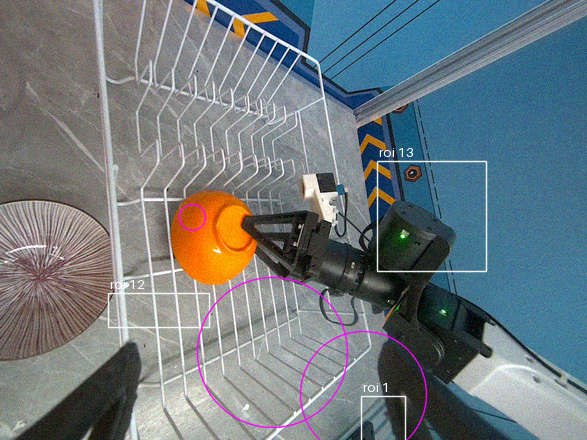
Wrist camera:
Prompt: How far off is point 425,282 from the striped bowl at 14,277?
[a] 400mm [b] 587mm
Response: a

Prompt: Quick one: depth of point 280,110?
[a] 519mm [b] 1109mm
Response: a

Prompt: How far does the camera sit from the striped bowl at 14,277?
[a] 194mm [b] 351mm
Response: a

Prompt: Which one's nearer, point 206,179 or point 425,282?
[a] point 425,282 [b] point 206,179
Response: a

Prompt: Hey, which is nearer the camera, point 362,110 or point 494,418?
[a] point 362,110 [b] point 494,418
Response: b

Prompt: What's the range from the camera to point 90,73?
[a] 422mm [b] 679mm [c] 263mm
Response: c

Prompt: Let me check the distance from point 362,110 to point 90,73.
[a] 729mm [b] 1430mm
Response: a

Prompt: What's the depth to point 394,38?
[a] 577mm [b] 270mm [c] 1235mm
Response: a

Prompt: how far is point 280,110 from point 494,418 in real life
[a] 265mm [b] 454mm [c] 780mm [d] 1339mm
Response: c

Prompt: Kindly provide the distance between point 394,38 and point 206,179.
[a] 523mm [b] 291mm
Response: a

